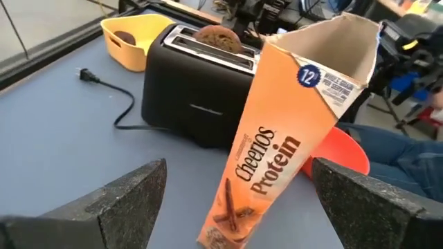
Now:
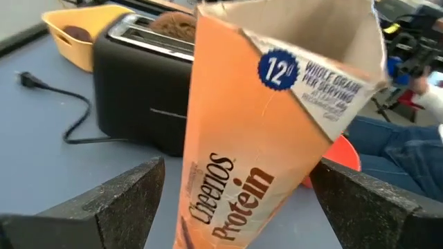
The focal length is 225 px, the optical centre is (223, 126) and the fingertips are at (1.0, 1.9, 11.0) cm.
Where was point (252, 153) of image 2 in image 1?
[287, 126]
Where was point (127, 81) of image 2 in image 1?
[173, 81]
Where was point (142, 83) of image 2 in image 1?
[185, 82]
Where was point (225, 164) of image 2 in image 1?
[268, 134]
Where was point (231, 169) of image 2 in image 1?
[272, 138]
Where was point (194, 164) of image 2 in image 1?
[246, 135]
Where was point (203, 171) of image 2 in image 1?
[252, 140]
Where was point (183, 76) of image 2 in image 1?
[219, 78]
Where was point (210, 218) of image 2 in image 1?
[250, 176]
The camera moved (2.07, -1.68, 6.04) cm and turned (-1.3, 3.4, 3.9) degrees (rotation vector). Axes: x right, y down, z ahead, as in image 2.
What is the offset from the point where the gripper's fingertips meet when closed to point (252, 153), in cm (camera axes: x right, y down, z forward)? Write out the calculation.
Match in image 1: (287, 126)
Lens distortion: small
With the camera's turn undone = (287, 126) rotated by (1.3, -3.4, -3.9) degrees = (273, 117)
Shift in y = 117 - 153 = -36 px
Pixels from centre = 117 - 126 = -9 px
Depth = (focal length · move down - pixels from centre · move ahead) / shift = (225 · (-1.68) - (-9) · 6.04) / (-36) = (-378 - (-54.36)) / (-36) = -323.64 / (-36) = 9.0 cm
Right of the camera = (x - centre x) · depth / focal length = (252 - 223) · 9.0 / 225 = 1.2 cm
Down from the camera = (y - centre y) · depth / focal length = (153 - 126) · 9.0 / 225 = 1.1 cm
From the fingertips = (right, down, depth) - fingertips = (1.2, 1.1, 9.0) - (1.0, 1.9, 11.0) = (0.2, -0.8, -2.0) cm
Between the fingers? maybe
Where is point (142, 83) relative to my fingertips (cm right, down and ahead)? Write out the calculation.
Match in image 1: (185, 82)
Lens distortion: small
With the camera's turn undone = (185, 82) rotated by (1.3, -3.4, -3.9) degrees = (168, 79)
Shift in x = 168 - 142 = 26 px
Pixels from centre = 168 - 223 = -55 px
Depth = (focal length · move right - pixels from centre · move ahead) / shift = (225 · 2.07 - (-55) · 6.04) / 26 = (465.75 - (-332.2)) / 26 = 797.95 / 26 = 30.7 cm
Right of the camera = (x - centre x) · depth / focal length = (142 - 223) · 30.7 / 225 = -11.1 cm
Down from the camera = (y - centre y) · depth / focal length = (83 - 126) · 30.7 / 225 = -5.9 cm
From the fingertips = (right, down, depth) - fingertips = (-11.1, -5.9, 30.7) - (1.0, 1.9, 11.0) = (-12.1, -7.8, 19.7) cm
Between the fingers? no
